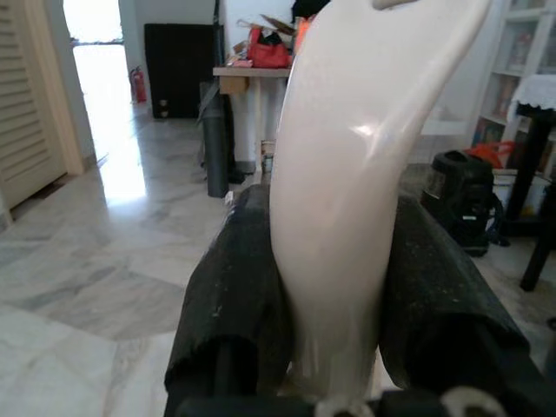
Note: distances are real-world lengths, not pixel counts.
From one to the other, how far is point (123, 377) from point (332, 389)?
1054mm

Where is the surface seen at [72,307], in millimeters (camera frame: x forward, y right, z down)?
(1151, -677, 340)

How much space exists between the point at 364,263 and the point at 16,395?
1157 millimetres

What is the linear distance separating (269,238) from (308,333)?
19 millimetres

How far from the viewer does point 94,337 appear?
1.040 m

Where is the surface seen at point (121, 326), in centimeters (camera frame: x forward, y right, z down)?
(108.4, -48.7, 37.9)

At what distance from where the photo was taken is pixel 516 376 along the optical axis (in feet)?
0.222

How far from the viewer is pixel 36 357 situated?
97.6cm

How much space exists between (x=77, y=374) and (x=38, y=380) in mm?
91

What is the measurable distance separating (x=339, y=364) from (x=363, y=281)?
1.8cm

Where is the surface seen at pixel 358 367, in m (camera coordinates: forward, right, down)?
(0.066, 0.015, 0.031)

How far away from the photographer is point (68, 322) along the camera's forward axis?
1.088 m

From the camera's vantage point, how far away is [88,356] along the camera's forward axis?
983 millimetres

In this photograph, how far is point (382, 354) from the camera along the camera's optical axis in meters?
0.064

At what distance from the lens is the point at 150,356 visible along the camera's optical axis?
0.990m

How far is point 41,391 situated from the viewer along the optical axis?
0.892 metres

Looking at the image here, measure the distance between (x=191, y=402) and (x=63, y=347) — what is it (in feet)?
3.825

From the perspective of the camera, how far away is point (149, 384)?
0.919m
